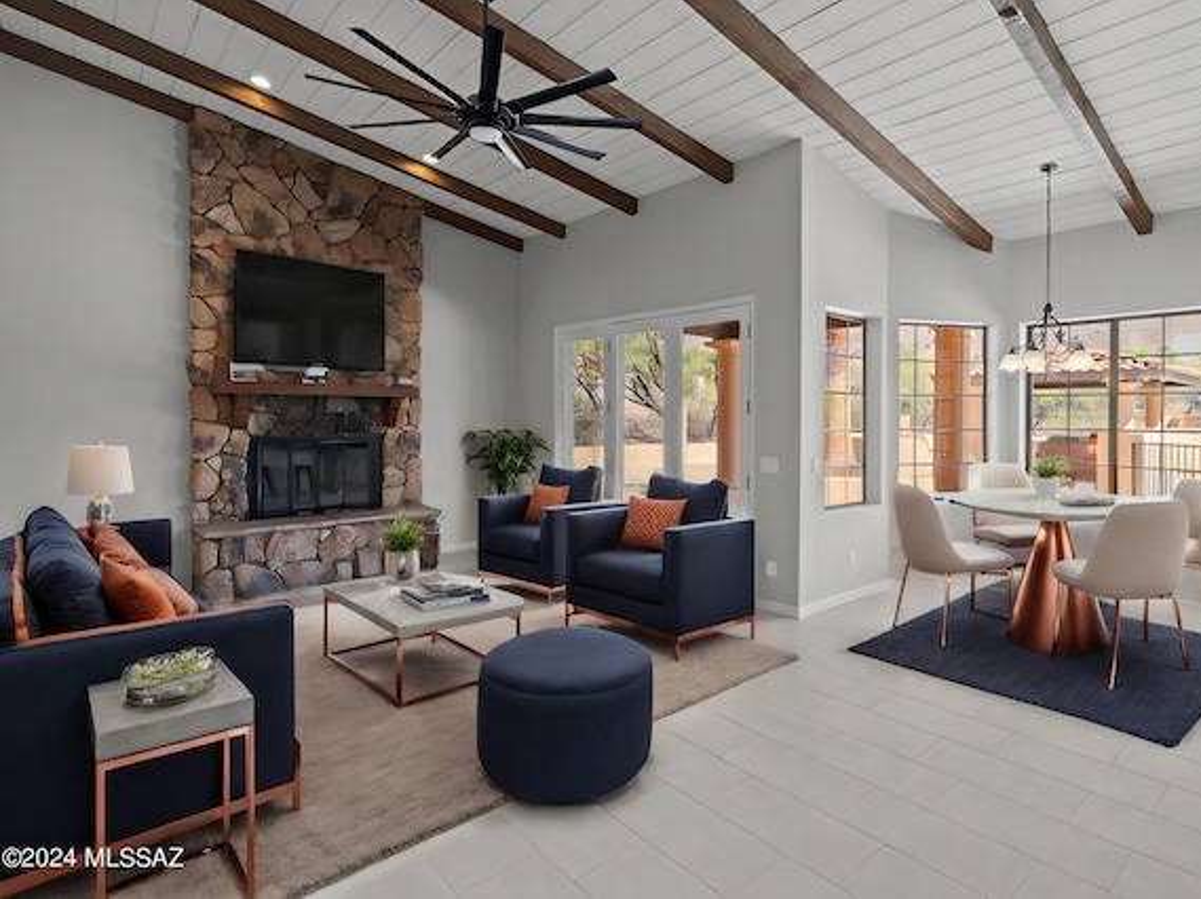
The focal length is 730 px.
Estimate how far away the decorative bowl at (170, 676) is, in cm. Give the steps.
Edges: (125, 689), (216, 668)
Real size ≈ 25.4 cm
Size in the image = √((216 − 125)² + (689 − 668)²) = 93 px
Distance = focal length × real size / size in the image = 730 × 25.4 / 93 = 199.4 cm
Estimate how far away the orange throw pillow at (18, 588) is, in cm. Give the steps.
Edges: (18, 533), (20, 644)
Real size ≈ 31.5 cm
Size in the image = √((20 − 18)² + (644 − 533)²) = 111 px
Distance = focal length × real size / size in the image = 730 × 31.5 / 111 = 207.2 cm
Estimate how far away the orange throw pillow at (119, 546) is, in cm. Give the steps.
Edges: (92, 521), (136, 570)
Real size ≈ 27.3 cm
Size in the image = √((136 − 92)² + (570 − 521)²) = 66 px
Distance = focal length × real size / size in the image = 730 × 27.3 / 66 = 302.0 cm
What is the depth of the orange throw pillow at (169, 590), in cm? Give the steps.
Edges: (150, 566), (188, 615)
Real size ≈ 21.8 cm
Size in the image = √((188 − 150)² + (615 − 566)²) = 62 px
Distance = focal length × real size / size in the image = 730 × 21.8 / 62 = 256.7 cm
